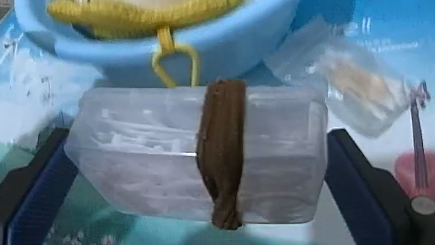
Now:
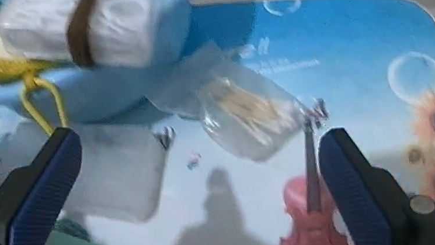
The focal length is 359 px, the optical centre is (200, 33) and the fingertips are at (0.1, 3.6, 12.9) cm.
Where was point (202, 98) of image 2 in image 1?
[318, 70]
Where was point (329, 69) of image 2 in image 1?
[428, 53]
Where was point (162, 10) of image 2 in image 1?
out of view
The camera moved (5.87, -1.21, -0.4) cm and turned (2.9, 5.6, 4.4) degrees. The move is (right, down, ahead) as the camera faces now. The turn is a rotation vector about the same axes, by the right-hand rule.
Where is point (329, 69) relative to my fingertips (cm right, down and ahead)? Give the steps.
Match in image 1: (428, 53)
Lens distortion: too large to triangulate
Depth by eye ≈ 26.3 cm
Right of the camera ≈ 9.9 cm
Down from the camera ≈ 2.7 cm
From the fingertips = (right, down, depth) - fingertips = (9.9, 2.7, 26.3) - (0.1, 3.6, 12.9) = (9.8, -0.9, 13.4) cm
Is that point where the fingertips would close? no
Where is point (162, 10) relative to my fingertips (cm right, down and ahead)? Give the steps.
Match in image 1: out of view, so can't triangulate
Depth by eye ≈ 20.0 cm
Right of the camera = (x - centre x) · depth / focal length = (162 - 200) · 20.0 / 359 = -2.1 cm
Down from the camera = (y - centre y) · depth / focal length = (10 - 33) · 20.0 / 359 = -1.3 cm
From the fingertips = (right, down, depth) - fingertips = (-2.1, -1.3, 20.0) - (0.1, 3.6, 12.9) = (-2.2, -4.9, 7.1) cm
Is that point where the fingertips would close? no
